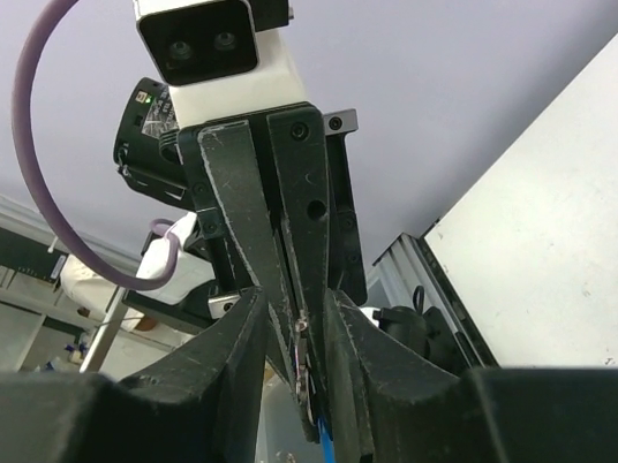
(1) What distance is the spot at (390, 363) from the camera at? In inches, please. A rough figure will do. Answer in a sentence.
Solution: It's 3 inches away.
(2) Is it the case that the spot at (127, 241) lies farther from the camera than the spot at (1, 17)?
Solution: Yep.
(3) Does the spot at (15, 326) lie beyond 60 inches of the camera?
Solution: Yep.
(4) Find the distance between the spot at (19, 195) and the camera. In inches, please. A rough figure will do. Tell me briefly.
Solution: Around 27 inches.
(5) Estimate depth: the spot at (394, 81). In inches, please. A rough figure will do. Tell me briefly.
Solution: 27 inches.
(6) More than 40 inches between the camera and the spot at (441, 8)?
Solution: Nope.
